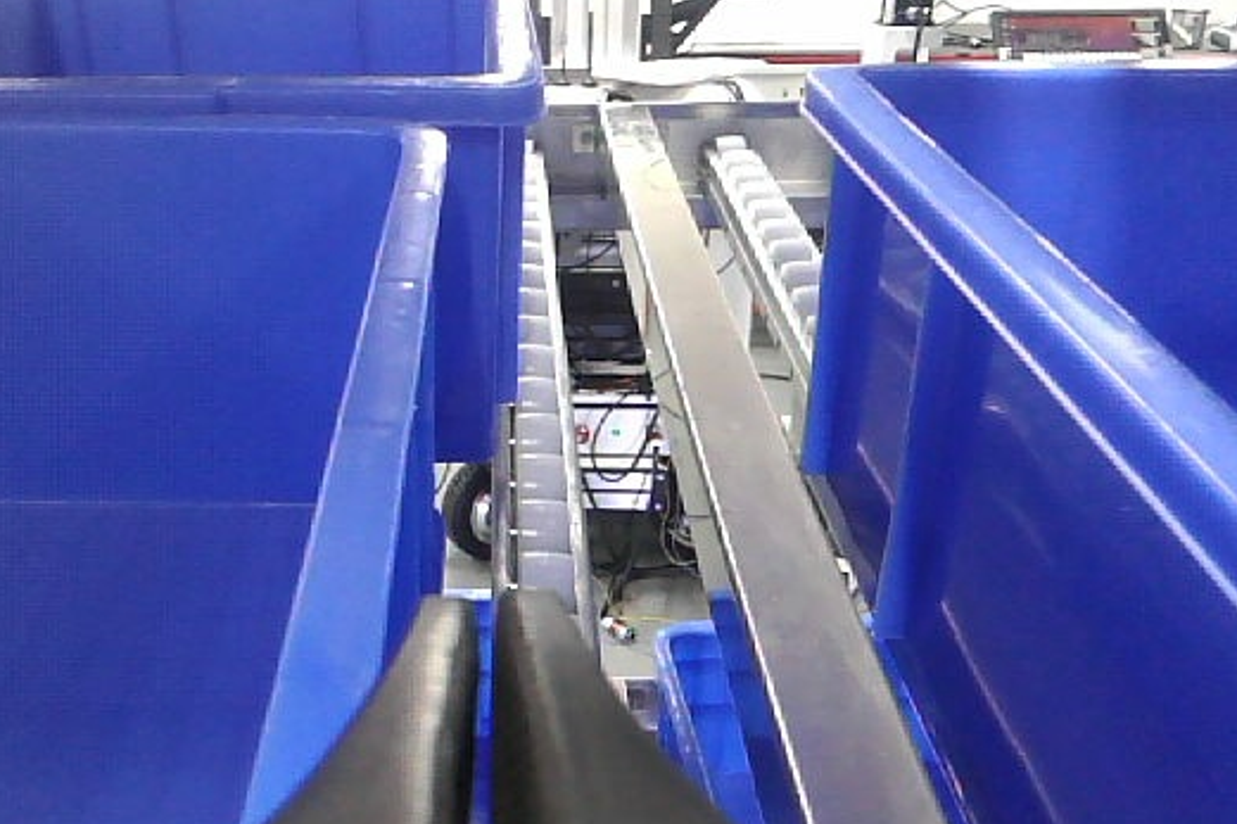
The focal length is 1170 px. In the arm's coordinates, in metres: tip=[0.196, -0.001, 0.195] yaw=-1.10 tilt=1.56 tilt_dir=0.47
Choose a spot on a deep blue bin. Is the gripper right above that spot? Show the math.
Deep blue bin: at (1052, 511)
Spot straight below the gripper: below the image
Offset right in the image ≈ 0.143 m
Offset up in the image ≈ 0.160 m
Image right, in the arm's axes = (cos(yaw), sin(yaw)) = (cos(-1.10), sin(-1.10)) = (0.454, -0.891)
Image up, in the arm's axes = (-sin(yaw), cos(yaw)) = (0.891, 0.454)
Move = offset right × image right + offset up × image up = 0.143 × (0.454, -0.891) + 0.160 × (0.891, 0.454) = (0.207, -0.055) m
Target = tip + move = (0.196, -0.001) + (0.207, -0.055) = (0.403, -0.056) m
Distance to move = √(0.207² + (-0.055)²) = 0.214 m
Lined up (within 0.02 m)? 0.214 ≥ 0.02, so no
